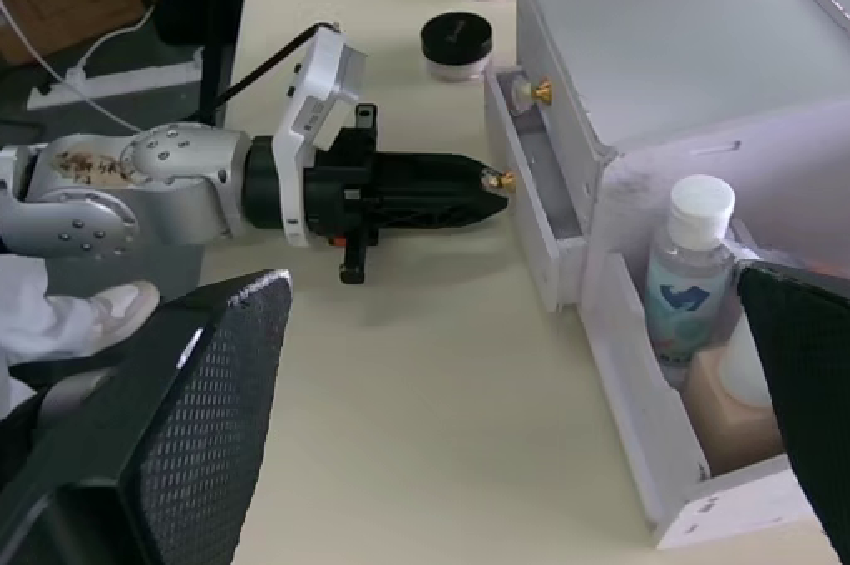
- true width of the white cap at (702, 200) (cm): 2.1
